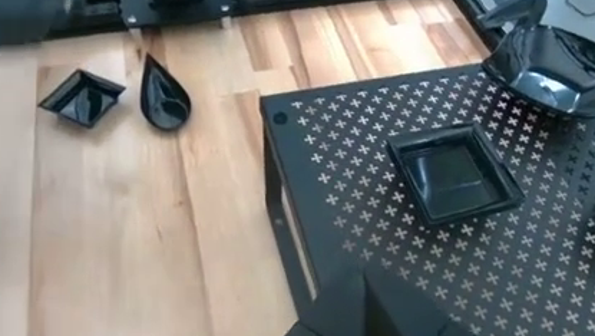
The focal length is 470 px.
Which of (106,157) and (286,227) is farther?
(106,157)

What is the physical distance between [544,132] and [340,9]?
36.8 cm

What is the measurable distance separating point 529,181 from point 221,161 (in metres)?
0.281

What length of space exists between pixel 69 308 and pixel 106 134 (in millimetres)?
182

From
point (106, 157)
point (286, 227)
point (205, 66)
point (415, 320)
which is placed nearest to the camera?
point (415, 320)

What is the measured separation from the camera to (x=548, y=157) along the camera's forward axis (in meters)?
0.305

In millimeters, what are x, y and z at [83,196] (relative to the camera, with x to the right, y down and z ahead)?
(-195, 26, 434)

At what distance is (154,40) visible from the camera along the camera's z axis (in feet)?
1.855

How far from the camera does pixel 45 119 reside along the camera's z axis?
488 millimetres

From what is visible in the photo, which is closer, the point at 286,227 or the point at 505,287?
the point at 505,287

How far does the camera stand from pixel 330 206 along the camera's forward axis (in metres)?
0.275

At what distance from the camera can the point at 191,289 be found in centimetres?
38.2

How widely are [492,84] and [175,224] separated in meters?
0.288

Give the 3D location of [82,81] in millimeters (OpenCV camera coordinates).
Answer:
(-225, -90, 506)

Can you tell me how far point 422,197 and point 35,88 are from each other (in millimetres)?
441

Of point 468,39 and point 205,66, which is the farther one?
point 468,39

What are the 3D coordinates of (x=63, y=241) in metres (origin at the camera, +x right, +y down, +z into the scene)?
(-0.201, 0.064, 0.405)

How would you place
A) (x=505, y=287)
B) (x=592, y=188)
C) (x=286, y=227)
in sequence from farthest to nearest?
(x=286, y=227) > (x=592, y=188) > (x=505, y=287)

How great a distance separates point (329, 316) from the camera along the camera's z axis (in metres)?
0.074

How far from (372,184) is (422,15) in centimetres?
41.1

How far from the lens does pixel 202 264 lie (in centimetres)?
39.6

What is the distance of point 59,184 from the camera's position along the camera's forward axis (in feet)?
1.445

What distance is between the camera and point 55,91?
49.5cm
